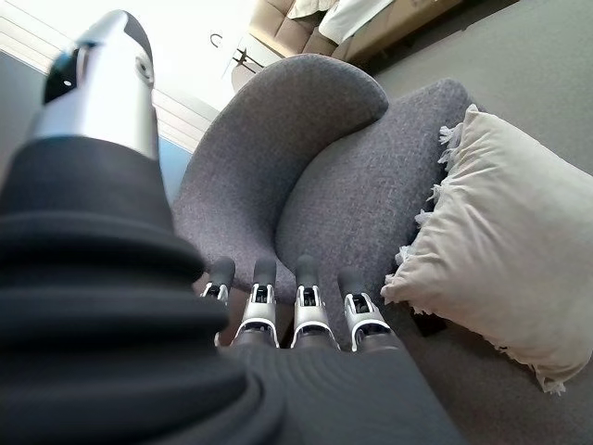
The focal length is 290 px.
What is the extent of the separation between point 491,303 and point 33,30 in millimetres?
2137

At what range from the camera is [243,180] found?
1.120 metres

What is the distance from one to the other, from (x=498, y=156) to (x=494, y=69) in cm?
85.4

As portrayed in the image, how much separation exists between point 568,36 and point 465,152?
30.61 inches

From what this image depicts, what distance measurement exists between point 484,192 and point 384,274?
0.769ft

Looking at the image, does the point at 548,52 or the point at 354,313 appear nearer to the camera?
the point at 354,313

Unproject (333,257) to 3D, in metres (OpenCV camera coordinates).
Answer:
(0.136, 0.130, 0.692)

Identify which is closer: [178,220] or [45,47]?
[178,220]

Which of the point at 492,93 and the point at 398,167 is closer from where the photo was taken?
the point at 398,167

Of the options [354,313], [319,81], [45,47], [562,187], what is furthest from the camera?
[45,47]

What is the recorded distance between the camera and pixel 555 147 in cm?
82.1

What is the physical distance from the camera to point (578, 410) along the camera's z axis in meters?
0.537

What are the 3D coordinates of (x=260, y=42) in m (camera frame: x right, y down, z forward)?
(-0.114, -1.169, 2.127)

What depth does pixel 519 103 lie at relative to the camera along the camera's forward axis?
977 millimetres

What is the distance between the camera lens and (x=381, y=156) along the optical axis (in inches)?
28.29

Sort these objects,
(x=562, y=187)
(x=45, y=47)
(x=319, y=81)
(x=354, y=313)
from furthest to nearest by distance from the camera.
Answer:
(x=45, y=47) → (x=319, y=81) → (x=562, y=187) → (x=354, y=313)

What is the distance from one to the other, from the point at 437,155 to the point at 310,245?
1.231 ft

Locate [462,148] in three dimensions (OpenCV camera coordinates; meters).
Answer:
(0.373, -0.109, 0.589)

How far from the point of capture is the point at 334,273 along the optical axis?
661 mm

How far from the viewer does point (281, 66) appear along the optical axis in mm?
930

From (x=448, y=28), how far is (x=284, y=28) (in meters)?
1.139

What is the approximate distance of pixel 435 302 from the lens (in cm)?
52.6

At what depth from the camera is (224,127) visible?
112.6 centimetres
